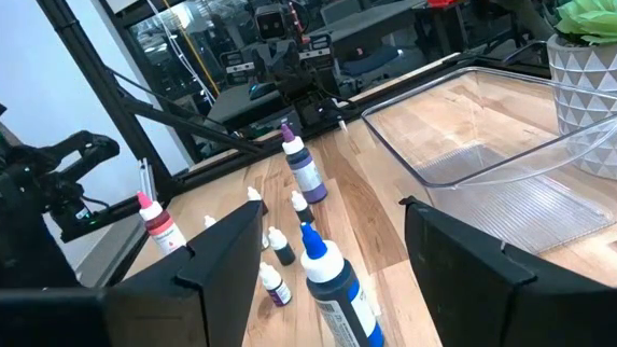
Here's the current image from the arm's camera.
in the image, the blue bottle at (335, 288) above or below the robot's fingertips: below
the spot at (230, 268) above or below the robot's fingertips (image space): below
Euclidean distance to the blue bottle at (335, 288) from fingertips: 14.5 centimetres
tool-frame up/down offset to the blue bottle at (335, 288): down: 11.1 centimetres
